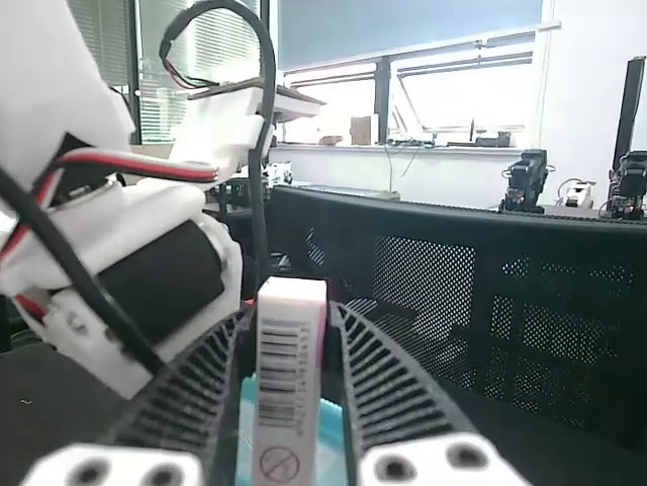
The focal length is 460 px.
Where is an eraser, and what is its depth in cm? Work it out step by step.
Position in the image: (288, 385)
Opposite edges: (256, 380), (319, 383)
Size in the image = √((319 − 256)² + (383 − 380)²) = 63 px
True size ≈ 1.7 cm
Depth = focal length × true size ÷ size in the image = 460 × 1.7 ÷ 63 = 12.4 cm
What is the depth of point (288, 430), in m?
0.127
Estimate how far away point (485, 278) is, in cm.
43.2
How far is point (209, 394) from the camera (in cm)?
9.0
